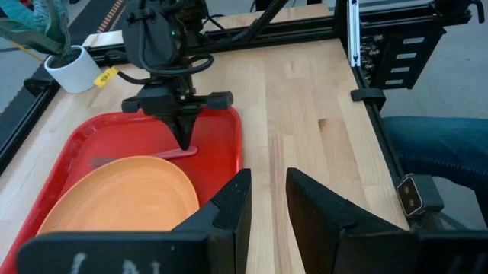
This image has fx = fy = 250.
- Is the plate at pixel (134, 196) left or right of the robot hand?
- Confirmed: left.
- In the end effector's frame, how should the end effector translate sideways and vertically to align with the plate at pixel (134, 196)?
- It's 7.8 inches to the left and 6.9 inches down.
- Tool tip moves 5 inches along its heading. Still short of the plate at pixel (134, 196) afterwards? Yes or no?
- yes
